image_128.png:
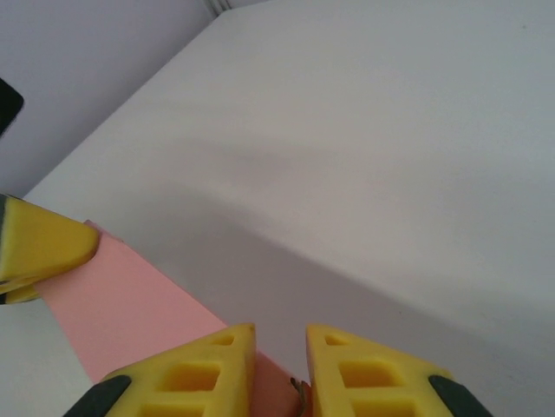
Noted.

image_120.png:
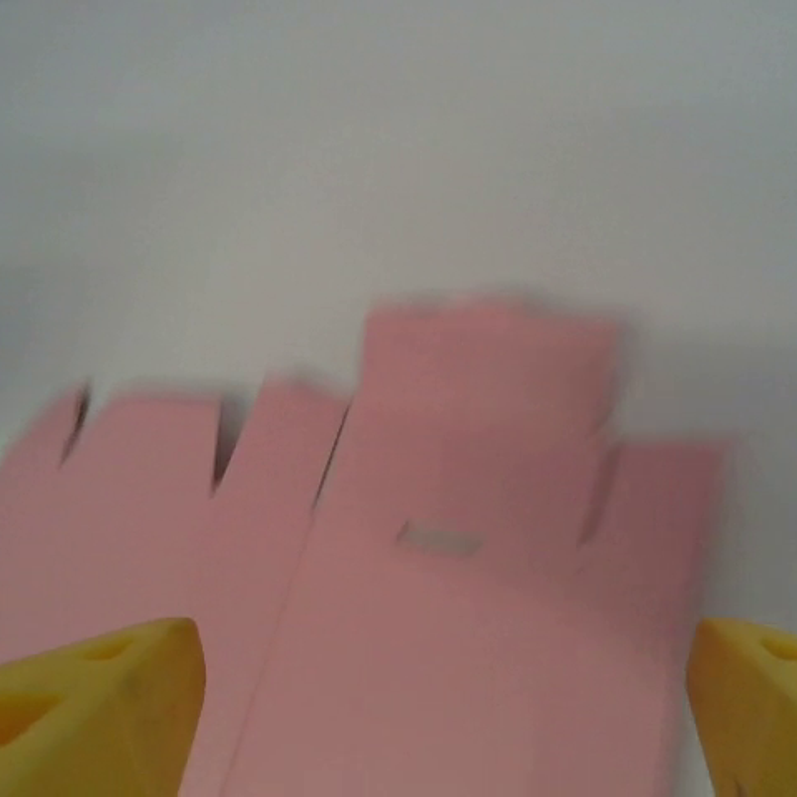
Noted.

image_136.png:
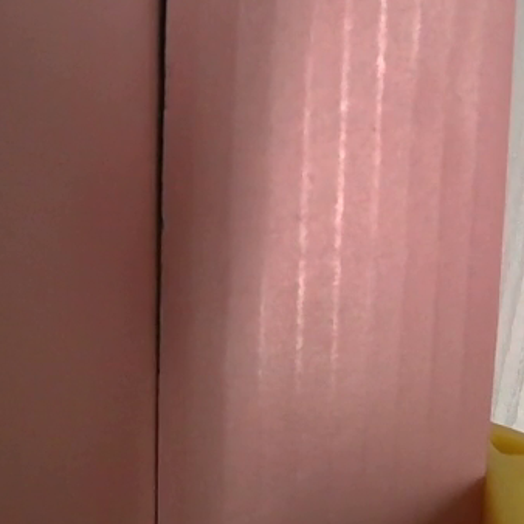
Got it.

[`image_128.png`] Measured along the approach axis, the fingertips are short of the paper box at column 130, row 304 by 34 millimeters.
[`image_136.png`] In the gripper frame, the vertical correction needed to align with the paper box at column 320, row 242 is 43 millimeters up.
